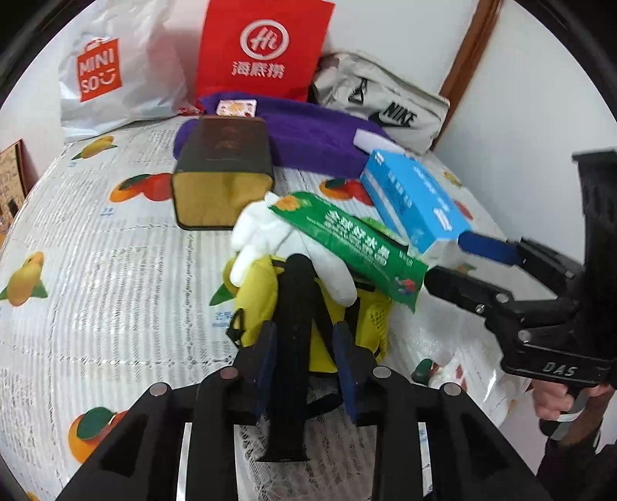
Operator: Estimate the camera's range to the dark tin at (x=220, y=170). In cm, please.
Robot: 15.0 cm.
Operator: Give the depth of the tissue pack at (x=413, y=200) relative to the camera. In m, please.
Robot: 0.214 m.
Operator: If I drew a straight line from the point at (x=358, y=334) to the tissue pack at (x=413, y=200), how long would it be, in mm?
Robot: 149 mm.
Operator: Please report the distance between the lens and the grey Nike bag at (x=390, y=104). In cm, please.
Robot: 39.0 cm.
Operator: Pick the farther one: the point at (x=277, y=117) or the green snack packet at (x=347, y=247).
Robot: The point at (x=277, y=117).
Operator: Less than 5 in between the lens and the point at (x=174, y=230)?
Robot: No.
